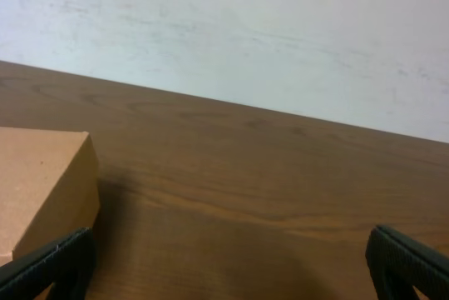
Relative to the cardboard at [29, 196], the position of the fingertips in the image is lower.
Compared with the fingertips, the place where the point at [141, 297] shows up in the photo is lower.
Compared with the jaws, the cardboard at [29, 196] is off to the left.
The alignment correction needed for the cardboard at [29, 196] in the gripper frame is 12.8 cm left and 3.0 cm down.
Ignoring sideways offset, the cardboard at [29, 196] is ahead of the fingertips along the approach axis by 7.4 cm.
